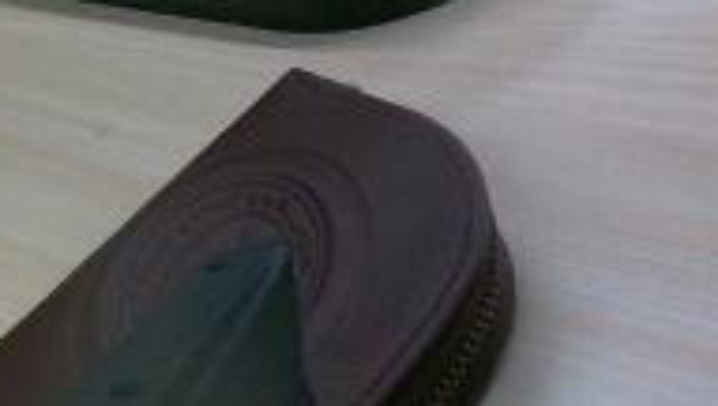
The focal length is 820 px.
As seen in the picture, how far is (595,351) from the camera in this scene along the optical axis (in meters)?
0.158

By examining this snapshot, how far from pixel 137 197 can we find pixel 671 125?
14.7 centimetres

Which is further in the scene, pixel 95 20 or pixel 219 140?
pixel 95 20

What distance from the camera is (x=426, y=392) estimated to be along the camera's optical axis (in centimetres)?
14.5

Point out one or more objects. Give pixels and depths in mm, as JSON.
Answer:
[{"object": "pouch", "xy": [336, 238], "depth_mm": 163}]

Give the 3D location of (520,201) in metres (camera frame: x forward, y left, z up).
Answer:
(0.189, -0.038, 0.001)

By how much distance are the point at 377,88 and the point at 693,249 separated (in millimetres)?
105

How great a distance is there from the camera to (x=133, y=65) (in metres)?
0.288

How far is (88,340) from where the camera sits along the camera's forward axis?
0.556ft

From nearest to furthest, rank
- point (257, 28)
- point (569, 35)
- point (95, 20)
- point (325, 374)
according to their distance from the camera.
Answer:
point (325, 374) → point (569, 35) → point (257, 28) → point (95, 20)

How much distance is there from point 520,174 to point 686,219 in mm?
42

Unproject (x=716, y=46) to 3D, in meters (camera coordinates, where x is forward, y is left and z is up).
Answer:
(0.196, -0.090, 0.040)

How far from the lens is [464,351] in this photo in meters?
0.149

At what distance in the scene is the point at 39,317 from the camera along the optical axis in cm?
18.2

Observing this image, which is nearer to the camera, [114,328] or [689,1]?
[114,328]

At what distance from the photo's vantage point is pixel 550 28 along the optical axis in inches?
8.78

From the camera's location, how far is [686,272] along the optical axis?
16.1 centimetres

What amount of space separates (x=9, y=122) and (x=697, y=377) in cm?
23.7
